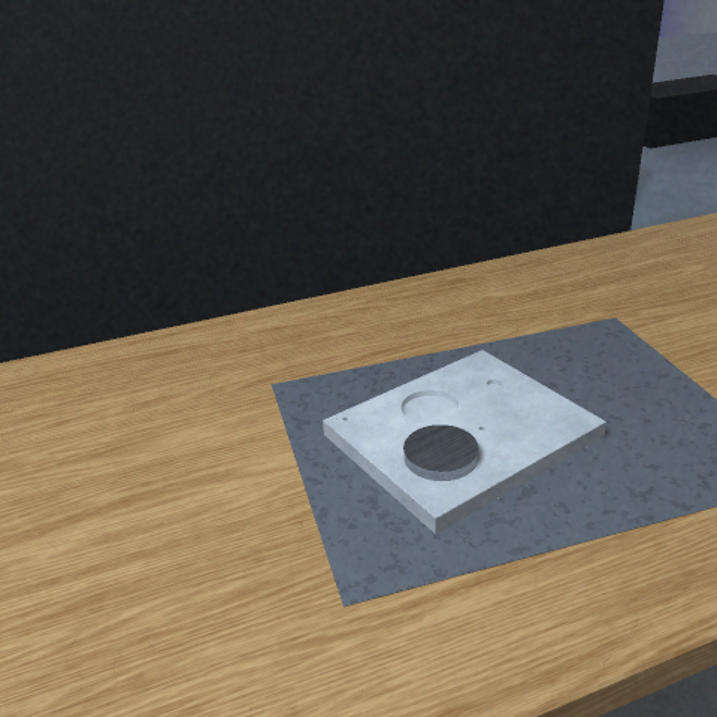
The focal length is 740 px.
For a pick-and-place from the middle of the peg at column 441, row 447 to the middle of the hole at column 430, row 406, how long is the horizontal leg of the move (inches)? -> 2.5
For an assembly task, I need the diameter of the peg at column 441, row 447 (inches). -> 2.1
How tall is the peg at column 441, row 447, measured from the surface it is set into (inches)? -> 0.3
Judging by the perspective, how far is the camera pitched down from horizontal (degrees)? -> 31
